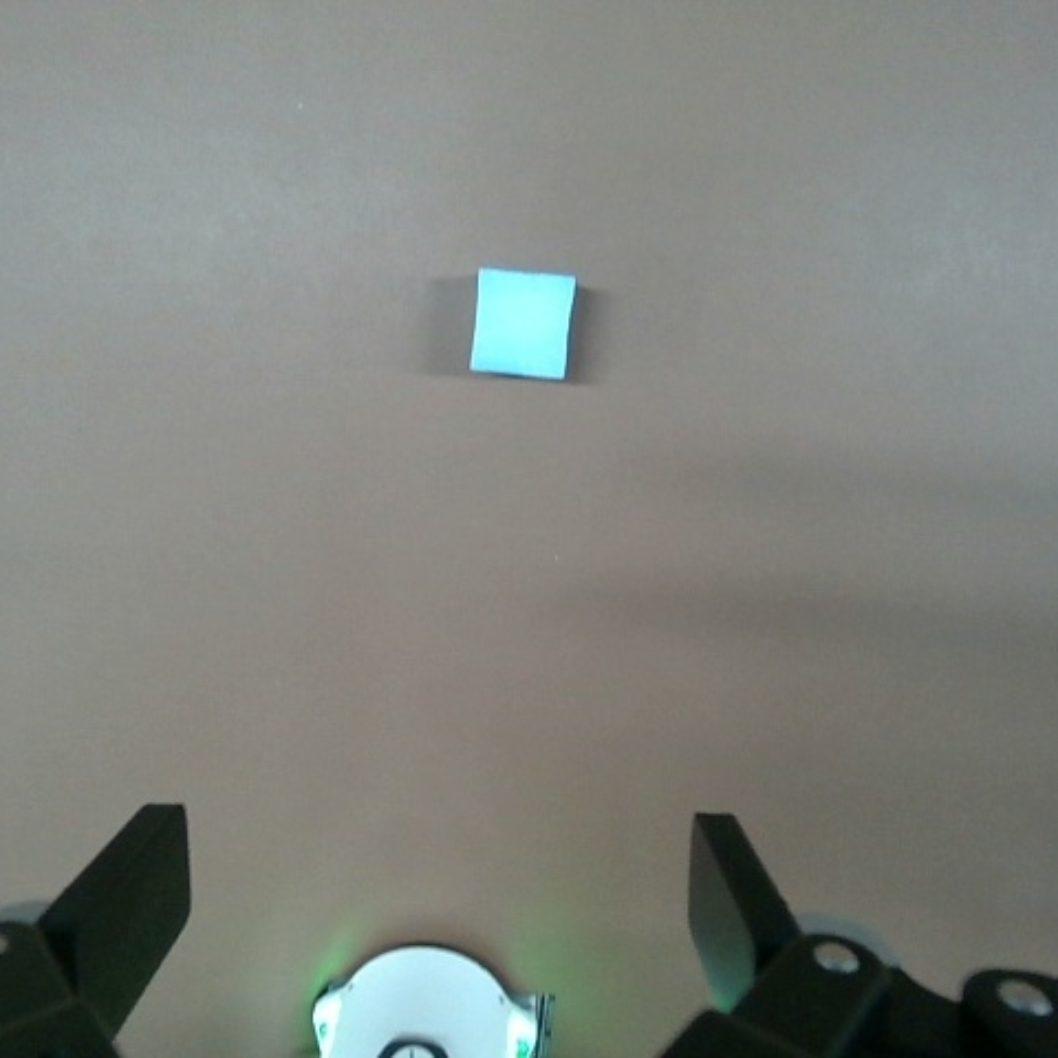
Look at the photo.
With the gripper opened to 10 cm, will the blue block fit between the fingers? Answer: Yes.
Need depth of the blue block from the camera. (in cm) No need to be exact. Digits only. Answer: 52
